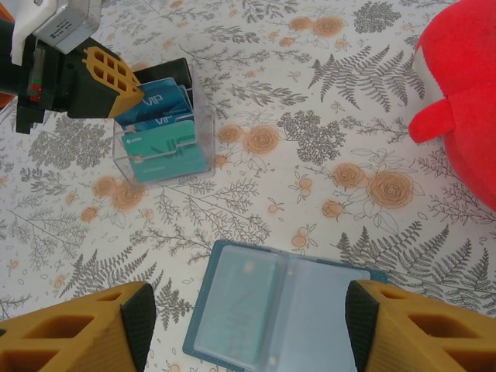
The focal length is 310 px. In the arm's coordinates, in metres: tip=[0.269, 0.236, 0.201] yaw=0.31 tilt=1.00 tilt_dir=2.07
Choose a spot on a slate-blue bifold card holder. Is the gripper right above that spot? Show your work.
Slate-blue bifold card holder: at (318, 310)
Going straight down, the gripper lands at: (313, 333)
Offset right in the picture ~ 0.005 m
Offset up in the picture ~ 0.017 m
Picture right, in the arm's axes = (cos(yaw), sin(yaw)) = (cos(0.31), sin(0.31)) = (0.952, 0.305)
Picture up, in the arm's axes = (-sin(yaw), cos(yaw)) = (-0.305, 0.952)
Move = offset right * picture right + offset up * picture up = 0.005 * (0.952, 0.305) + 0.017 * (-0.305, 0.952) = (0.000, 0.018) m
Target = tip + move = (0.269, 0.236) + (0.000, 0.018) = (0.269, 0.254) m
Distance to move = sqrt(0.000**2 + 0.018**2) = 0.018 m
Lined up (within 0.02 m)? 0.018 < 0.02, so yes
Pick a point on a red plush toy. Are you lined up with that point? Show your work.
Red plush toy: at (457, 85)
Going straight down, the gripper lands at: (313, 333)
Offset right in the picture ~ 0.141 m
Offset up in the picture ~ 0.174 m
Picture right, in the arm's axes = (cos(yaw), sin(yaw)) = (cos(0.31), sin(0.31)) = (0.952, 0.305)
Picture up, in the arm's axes = (-sin(yaw), cos(yaw)) = (-0.305, 0.952)
Move = offset right * picture right + offset up * picture up = 0.141 * (0.952, 0.305) + 0.174 * (-0.305, 0.952) = (0.081, 0.209) m
Target = tip + move = (0.269, 0.236) + (0.081, 0.209) = (0.350, 0.445) m
Distance to move = sqrt(0.081**2 + 0.209**2) = 0.224 m
Lined up (within 0.02 m)? 0.224 >= 0.02, so no
